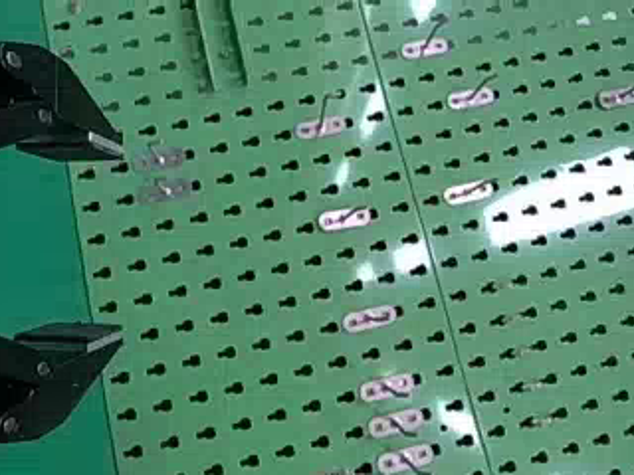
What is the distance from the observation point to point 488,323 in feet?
2.05

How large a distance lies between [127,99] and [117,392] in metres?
0.42

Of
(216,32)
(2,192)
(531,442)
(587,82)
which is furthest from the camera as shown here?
(587,82)

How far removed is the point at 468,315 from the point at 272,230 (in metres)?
0.31

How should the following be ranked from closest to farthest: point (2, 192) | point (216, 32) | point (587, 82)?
1. point (2, 192)
2. point (216, 32)
3. point (587, 82)

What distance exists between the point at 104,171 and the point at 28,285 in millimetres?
187

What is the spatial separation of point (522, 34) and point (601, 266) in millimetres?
391

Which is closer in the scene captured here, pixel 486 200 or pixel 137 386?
pixel 137 386

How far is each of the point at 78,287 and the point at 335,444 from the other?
0.42 metres

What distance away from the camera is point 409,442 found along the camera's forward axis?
0.59 metres

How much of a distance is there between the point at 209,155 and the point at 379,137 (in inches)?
10.16

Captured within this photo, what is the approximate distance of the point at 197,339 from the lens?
578 millimetres

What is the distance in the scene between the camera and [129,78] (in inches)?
25.03

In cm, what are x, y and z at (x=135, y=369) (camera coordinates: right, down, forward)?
(-24.5, 17.8, 56.3)

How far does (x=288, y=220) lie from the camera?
2.034 ft

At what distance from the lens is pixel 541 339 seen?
62.8 centimetres

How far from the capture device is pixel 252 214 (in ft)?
2.02

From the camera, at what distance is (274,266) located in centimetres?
60.6

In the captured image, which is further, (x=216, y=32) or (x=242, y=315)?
(x=216, y=32)

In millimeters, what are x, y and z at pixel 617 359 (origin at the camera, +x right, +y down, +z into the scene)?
(437, 178, 635)

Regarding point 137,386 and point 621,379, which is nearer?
point 137,386

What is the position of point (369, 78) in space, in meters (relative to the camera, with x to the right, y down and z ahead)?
(0.081, -0.249, 0.673)

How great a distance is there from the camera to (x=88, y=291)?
0.58m
